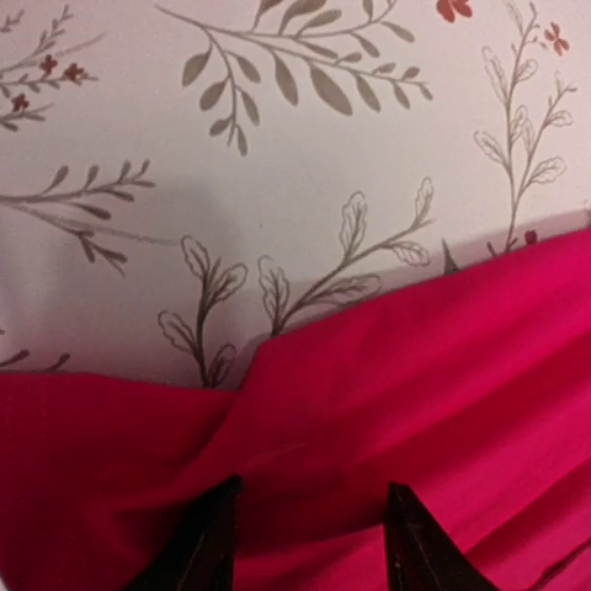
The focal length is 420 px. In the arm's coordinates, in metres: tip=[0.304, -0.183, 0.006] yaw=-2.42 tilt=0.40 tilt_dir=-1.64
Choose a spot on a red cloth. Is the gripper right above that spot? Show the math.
Red cloth: at (526, 387)
Where the gripper would land: (306, 497)
Error right in the picture ≈ 0.067 m
Error up in the picture ≈ 0.020 m
Picture right, in the arm's axes = (cos(yaw), sin(yaw)) = (cos(-2.42), sin(-2.42)) = (-0.751, -0.661)
Picture up, in the arm's axes = (-sin(yaw), cos(yaw)) = (0.661, -0.751)
Move = error right * picture right + error up * picture up = 0.067 * (-0.751, -0.661) + 0.020 * (0.661, -0.751) = (-0.037, -0.059) m
Goal = tip + move = (0.304, -0.183) + (-0.037, -0.059) = (0.267, -0.242) m
Length of the move = sqrt((-0.037)^2 + (-0.059)^2) = 0.070 m
Lined up (within 0.02 m)? 0.070 >= 0.02, so no
